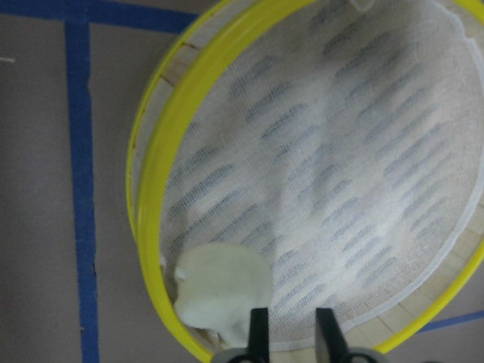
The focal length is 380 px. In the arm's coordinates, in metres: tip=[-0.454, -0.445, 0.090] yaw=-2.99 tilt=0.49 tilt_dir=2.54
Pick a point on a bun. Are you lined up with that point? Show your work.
Bun: at (221, 291)
Spot straight below the gripper: (248, 262)
Gap right in the image ≈ -0.019 m
Gap up in the image ≈ -0.006 m
Image right, in the arm's axes = (cos(yaw), sin(yaw)) = (cos(-2.99), sin(-2.99)) = (-0.989, -0.151)
Image up, in the arm's axes = (-sin(yaw), cos(yaw)) = (0.151, -0.989)
Move = gap right * image right + gap up * image up = -0.019 * (-0.989, -0.151) + (-0.006) * (0.151, -0.989) = (0.018, 0.009) m
Goal = tip + move = (-0.454, -0.445) + (0.018, 0.009) = (-0.436, -0.436) m
Length of the move = sqrt(0.018^2 + 0.009^2) = 0.02012 m
Lined up (within 0.02 m)? 0.02012 >= 0.02, so no
